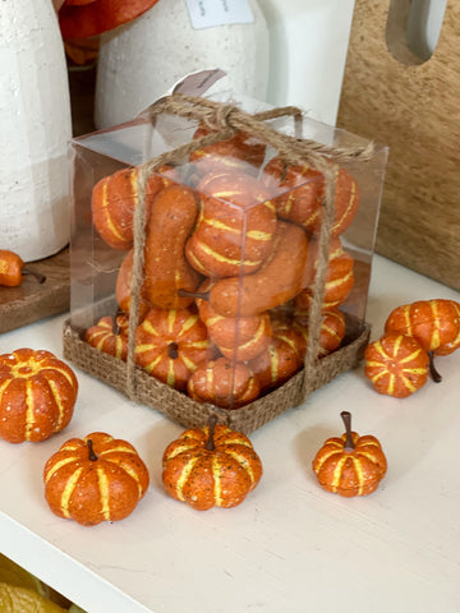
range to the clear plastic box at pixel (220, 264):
61.3 centimetres
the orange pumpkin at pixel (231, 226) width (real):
5.0 centimetres
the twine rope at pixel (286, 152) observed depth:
63.3 centimetres
